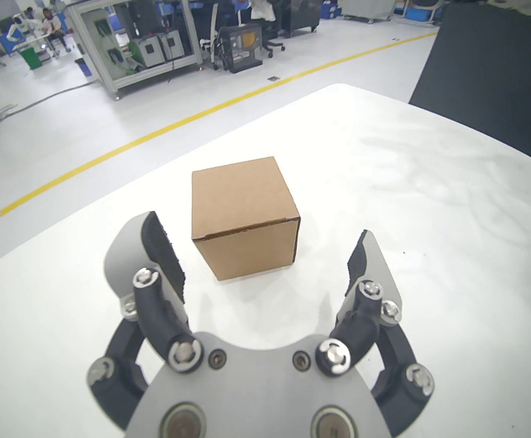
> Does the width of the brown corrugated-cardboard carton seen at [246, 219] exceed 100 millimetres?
no
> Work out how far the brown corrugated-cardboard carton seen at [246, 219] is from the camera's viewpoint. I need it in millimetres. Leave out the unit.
147
